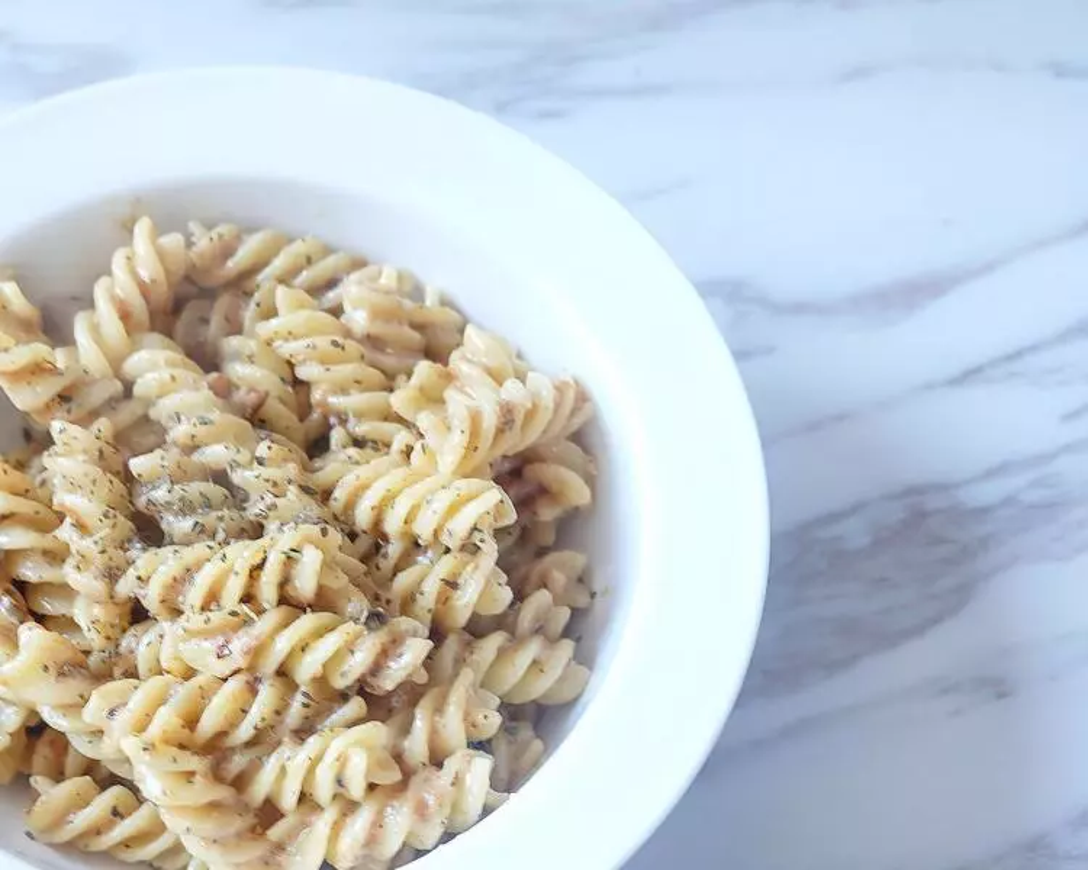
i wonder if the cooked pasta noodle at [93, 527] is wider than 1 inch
No.

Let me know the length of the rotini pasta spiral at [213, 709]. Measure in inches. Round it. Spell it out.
Two inches.

